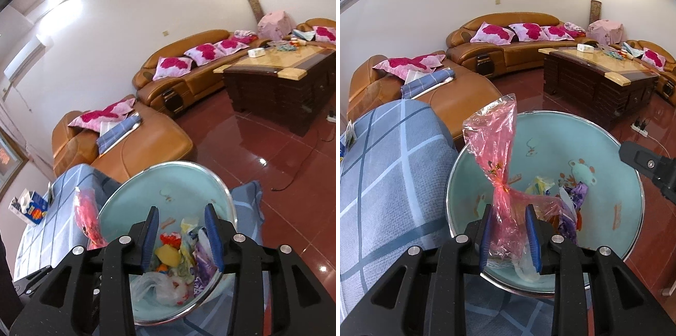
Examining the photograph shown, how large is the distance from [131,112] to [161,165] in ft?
5.264

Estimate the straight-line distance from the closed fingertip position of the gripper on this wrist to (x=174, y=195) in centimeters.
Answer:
15.8

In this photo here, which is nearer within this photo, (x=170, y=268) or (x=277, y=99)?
(x=170, y=268)

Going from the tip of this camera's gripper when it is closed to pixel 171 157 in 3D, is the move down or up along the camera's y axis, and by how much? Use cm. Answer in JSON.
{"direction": "up", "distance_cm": 9.0}

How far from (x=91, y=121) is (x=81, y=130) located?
0.519 ft

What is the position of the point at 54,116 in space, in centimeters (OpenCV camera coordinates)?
(-188.9, -84.1, 205.2)

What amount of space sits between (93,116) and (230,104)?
1394 mm

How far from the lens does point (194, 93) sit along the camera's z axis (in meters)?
1.720

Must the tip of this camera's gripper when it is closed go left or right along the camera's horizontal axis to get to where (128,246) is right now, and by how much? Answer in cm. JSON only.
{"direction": "left", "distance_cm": 3.2}

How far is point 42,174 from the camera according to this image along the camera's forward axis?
6.671 feet

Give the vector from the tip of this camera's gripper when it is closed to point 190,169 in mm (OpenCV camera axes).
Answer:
(20, -36, 87)

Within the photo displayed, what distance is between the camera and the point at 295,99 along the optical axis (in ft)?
2.167

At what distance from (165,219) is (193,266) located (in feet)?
0.379

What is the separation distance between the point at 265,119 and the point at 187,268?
1.264 m

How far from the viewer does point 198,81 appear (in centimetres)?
164.9

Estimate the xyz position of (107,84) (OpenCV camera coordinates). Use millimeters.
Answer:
(-986, -1331, 2164)

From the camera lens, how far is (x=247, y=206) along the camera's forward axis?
1.169ft

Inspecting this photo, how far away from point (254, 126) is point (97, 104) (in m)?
2.267

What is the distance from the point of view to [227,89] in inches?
47.95

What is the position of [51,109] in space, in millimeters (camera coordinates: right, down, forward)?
(-1937, -958, 1974)

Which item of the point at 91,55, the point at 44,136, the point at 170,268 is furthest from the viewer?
the point at 44,136

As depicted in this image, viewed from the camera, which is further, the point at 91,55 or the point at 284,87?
the point at 91,55

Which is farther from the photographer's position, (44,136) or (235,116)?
(44,136)

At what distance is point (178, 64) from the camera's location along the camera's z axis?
1.785 metres

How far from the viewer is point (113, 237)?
249 mm

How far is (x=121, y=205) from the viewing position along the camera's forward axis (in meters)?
0.267

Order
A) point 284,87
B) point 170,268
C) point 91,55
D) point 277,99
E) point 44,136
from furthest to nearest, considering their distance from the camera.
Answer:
1. point 44,136
2. point 91,55
3. point 277,99
4. point 284,87
5. point 170,268
